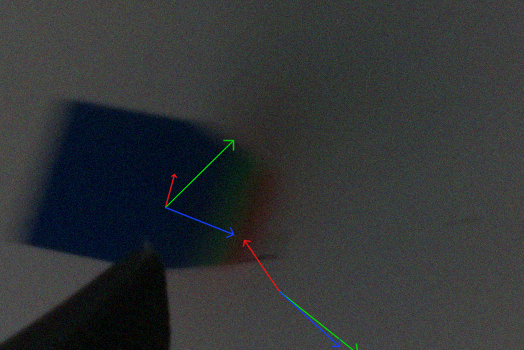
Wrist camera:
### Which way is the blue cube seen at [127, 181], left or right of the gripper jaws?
left

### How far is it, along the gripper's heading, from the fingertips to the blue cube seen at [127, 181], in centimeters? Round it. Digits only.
12

